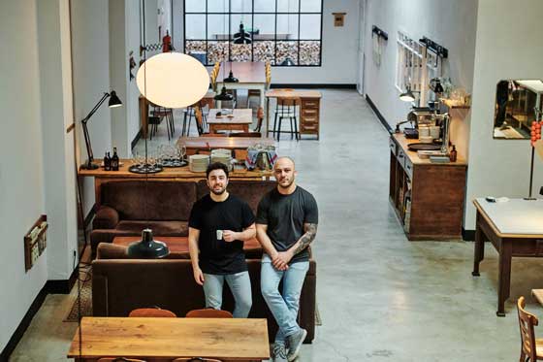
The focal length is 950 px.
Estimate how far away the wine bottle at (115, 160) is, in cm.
1117.2
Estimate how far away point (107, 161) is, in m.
11.17
